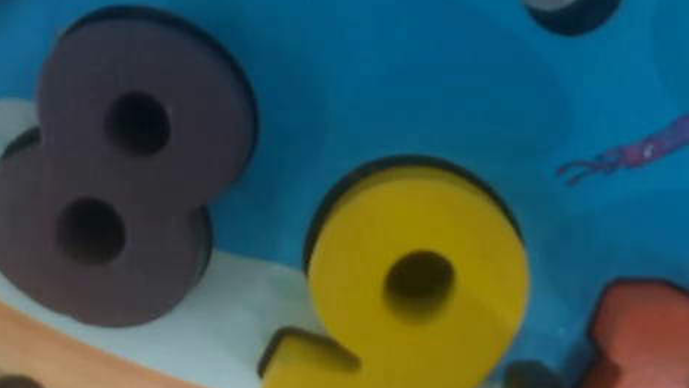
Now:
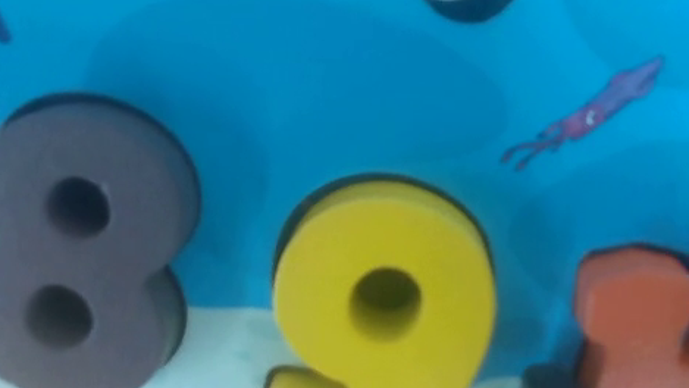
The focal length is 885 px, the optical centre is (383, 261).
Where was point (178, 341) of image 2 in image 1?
[196, 281]
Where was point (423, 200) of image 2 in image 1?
[478, 193]
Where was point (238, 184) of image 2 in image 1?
[296, 138]
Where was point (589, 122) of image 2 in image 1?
[646, 155]
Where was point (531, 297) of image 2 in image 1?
[549, 311]
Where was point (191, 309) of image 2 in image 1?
[216, 252]
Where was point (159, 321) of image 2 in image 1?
[189, 255]
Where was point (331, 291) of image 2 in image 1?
[368, 262]
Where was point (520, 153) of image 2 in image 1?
[575, 170]
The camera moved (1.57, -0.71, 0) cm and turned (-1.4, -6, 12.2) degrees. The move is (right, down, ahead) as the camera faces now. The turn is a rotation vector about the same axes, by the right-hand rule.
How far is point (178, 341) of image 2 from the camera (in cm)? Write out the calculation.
Same point in image 1: (196, 281)
Lens distortion: small
With the camera's turn undone = (196, 281) rotated by (1.4, 6, -12.2) degrees = (296, 288)
Shift in x = 296 − 178 = 118 px
Pixels from centre = 296 − 383 = -87 px
Depth = (focal length × move right − pixels from centre × move ahead) ÷ shift = (885 × 1.57 − (-87) × 0) ÷ 118 = (1389.45 − 0) ÷ 118 = 1389.45 ÷ 118 = 11.8 cm
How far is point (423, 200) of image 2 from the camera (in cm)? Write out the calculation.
Same point in image 1: (478, 193)
Lens distortion: small
With the camera's turn undone = (478, 193) rotated by (1.4, 6, -12.2) degrees = (554, 141)
Shift in x = 554 − 423 = 131 px
Pixels from centre = 554 − 383 = 171 px
Depth = (focal length × move right − pixels from centre × move ahead) ÷ shift = (885 × 1.57 − 171 × 0) ÷ 131 = (1389.45 − 0) ÷ 131 = 1389.45 ÷ 131 = 10.6 cm
